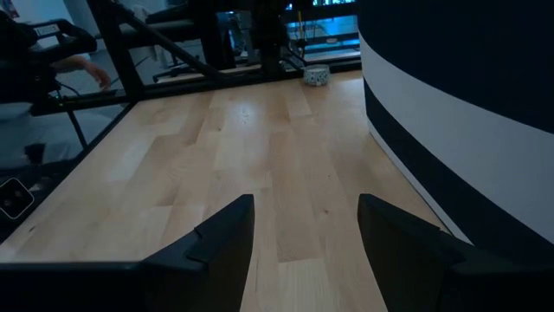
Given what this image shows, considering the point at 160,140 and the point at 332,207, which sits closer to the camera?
the point at 332,207

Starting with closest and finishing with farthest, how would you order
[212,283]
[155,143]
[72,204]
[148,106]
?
[212,283], [72,204], [155,143], [148,106]

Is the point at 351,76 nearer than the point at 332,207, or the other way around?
the point at 332,207

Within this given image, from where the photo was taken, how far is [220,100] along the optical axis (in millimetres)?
665

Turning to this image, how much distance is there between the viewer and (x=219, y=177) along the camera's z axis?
401 mm

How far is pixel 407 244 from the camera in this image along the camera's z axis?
0.237 feet

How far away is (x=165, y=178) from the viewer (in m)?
0.414

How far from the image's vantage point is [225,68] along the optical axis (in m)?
1.071

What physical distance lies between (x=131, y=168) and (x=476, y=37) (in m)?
0.462

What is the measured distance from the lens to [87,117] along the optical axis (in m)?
0.670

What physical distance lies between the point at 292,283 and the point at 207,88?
23.53 inches

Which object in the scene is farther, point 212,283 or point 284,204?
point 284,204

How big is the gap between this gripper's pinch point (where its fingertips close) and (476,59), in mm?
136

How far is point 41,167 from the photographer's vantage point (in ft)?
1.508

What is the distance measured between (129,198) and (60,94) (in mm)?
590

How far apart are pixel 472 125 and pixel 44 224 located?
1.554ft

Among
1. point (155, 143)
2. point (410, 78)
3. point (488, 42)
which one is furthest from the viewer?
point (155, 143)

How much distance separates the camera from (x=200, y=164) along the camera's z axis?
1.431ft

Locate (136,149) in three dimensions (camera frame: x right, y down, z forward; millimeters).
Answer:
(-257, -16, 501)

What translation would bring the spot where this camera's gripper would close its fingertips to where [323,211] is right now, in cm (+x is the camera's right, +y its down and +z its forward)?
(3.8, 4.2, 21.1)

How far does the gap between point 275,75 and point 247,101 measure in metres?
0.141

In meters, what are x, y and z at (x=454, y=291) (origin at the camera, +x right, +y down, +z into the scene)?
(0.035, 0.027, 0.056)

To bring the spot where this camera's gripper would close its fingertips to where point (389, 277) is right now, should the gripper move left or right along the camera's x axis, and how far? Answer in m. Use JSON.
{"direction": "right", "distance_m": 0.022}

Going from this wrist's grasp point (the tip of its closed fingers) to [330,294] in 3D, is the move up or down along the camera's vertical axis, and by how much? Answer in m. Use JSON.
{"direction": "down", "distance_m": 0.097}

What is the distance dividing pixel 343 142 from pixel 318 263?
8.79 inches

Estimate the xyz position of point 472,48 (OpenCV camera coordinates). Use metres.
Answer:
(0.110, -0.063, 0.160)

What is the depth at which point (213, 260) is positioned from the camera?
0.061 m
